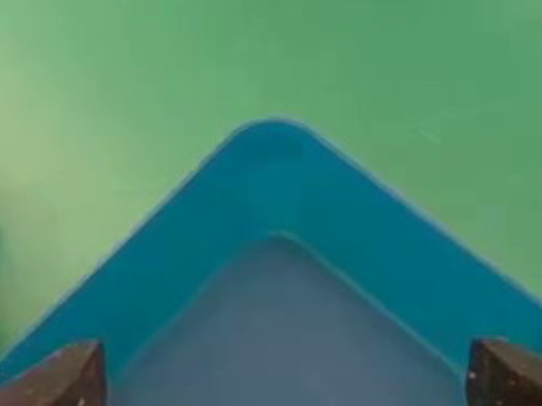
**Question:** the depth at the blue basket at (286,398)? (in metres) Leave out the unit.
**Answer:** 0.263

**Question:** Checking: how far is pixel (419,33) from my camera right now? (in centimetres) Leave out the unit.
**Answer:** 34.7

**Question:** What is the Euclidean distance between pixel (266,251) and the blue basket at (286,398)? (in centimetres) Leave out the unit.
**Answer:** 6.0

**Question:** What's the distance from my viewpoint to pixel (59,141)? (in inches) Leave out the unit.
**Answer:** 12.6

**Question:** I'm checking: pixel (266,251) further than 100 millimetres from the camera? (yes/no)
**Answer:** Yes

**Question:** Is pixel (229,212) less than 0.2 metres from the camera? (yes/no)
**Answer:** No

